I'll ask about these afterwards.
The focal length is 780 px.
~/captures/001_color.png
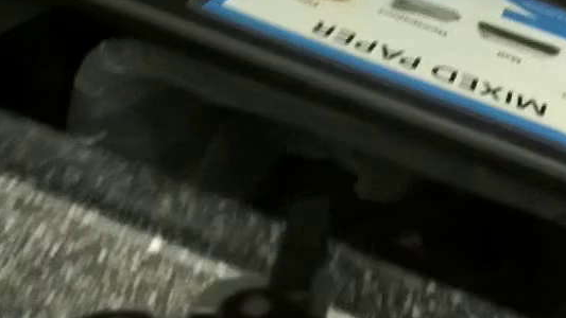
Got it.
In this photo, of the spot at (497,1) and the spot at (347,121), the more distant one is the spot at (497,1).
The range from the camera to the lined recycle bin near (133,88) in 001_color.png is 521 mm.
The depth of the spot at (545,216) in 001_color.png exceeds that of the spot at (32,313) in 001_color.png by 113 mm.
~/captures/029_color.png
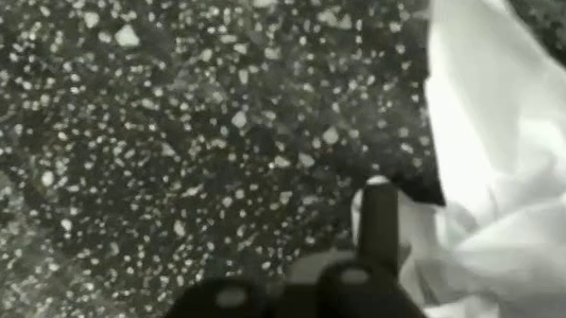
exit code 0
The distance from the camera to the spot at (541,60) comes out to 151 mm.
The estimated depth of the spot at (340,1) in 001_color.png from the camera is 496 mm.
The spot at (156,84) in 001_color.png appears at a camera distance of 526 mm.
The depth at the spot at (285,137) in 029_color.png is 186 mm.
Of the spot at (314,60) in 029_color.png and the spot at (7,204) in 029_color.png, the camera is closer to the spot at (314,60) in 029_color.png.
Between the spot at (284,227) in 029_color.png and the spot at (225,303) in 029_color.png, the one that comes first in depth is the spot at (225,303) in 029_color.png.
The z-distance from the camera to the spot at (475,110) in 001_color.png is 417 mm.
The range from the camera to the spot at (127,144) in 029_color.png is 204 mm.
